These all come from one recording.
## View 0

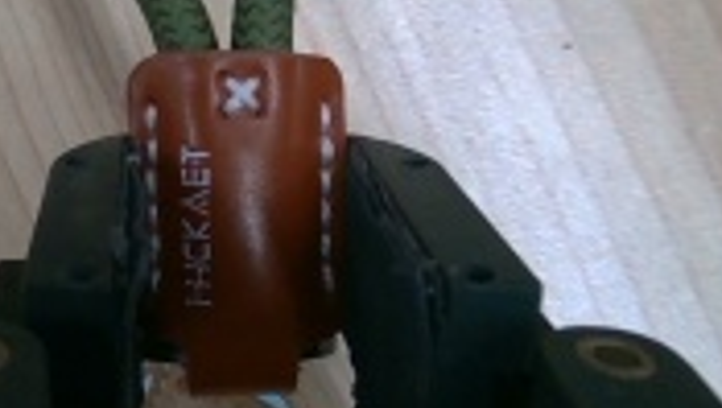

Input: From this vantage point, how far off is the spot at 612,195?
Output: 6.1 inches
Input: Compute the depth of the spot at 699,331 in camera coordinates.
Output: 6.2 inches
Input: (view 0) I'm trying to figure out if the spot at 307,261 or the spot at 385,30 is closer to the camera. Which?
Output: the spot at 307,261
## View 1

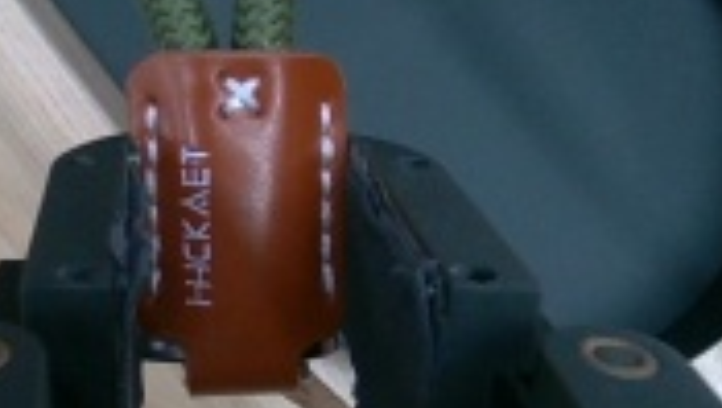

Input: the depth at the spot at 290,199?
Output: 3.4 inches
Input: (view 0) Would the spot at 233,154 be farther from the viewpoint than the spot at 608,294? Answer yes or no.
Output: no
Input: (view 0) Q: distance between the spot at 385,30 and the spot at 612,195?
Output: 1.7 inches
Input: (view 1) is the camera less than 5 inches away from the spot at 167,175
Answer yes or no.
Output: yes
